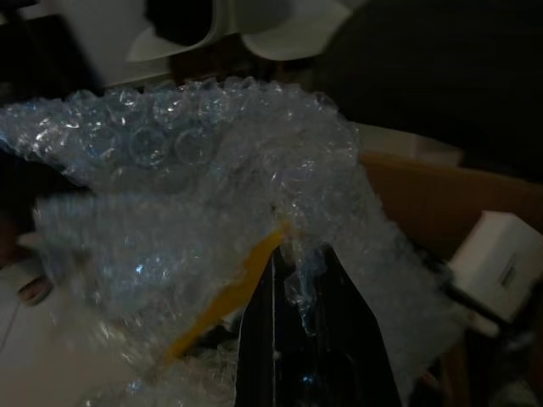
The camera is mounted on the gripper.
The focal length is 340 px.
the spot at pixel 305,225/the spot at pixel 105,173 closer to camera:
the spot at pixel 305,225
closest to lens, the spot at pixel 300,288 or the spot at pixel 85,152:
the spot at pixel 300,288
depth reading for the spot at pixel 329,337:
6.7 centimeters
